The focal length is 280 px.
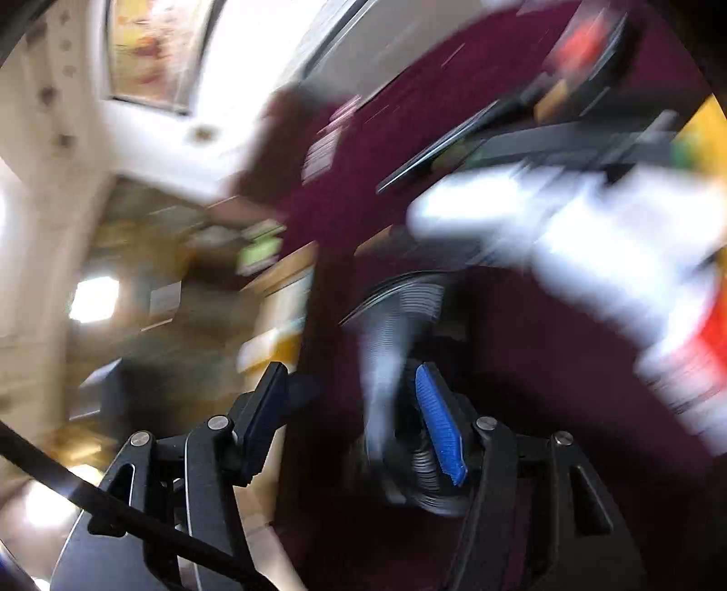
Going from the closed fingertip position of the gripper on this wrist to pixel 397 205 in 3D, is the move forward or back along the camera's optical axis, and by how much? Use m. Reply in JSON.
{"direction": "forward", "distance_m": 0.103}

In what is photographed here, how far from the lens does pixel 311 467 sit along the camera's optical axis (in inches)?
9.05

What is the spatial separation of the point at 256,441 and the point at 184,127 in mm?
2844

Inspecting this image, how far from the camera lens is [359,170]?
0.322 metres

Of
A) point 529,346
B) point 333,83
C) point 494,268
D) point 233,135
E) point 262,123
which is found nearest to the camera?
point 529,346

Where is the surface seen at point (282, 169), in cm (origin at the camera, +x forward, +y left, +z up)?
(142.1, 37.2, 72.6)

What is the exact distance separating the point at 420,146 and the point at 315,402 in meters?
0.260

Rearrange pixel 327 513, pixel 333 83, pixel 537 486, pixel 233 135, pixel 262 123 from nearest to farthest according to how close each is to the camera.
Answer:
pixel 537 486, pixel 327 513, pixel 333 83, pixel 262 123, pixel 233 135

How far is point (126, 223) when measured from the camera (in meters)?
2.400

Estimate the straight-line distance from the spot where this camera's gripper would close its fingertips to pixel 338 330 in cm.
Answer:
13.0

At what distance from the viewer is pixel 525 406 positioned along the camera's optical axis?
4.00 inches

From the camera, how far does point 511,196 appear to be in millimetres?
113

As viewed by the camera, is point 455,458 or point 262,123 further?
point 262,123

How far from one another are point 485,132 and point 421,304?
4.93 inches

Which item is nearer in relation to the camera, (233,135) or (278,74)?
(278,74)

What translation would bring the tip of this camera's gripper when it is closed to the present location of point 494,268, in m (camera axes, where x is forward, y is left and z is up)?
(0.007, -0.077, 0.053)

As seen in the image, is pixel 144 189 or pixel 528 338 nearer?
pixel 528 338

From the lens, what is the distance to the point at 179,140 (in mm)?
2054

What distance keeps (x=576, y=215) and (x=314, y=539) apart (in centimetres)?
30.8

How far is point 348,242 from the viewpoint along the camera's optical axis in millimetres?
291

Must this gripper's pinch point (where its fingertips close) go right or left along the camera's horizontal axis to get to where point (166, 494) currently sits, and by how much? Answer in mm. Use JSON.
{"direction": "left", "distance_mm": 55}

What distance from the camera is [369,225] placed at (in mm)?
266

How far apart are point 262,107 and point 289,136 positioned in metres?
0.629

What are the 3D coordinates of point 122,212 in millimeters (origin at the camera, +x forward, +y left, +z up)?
(2381, 2674, 1022)

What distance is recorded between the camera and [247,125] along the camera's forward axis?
189.7 cm

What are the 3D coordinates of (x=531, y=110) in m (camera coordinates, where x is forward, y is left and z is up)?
(0.115, -0.112, 0.116)

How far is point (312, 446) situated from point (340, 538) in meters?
0.094
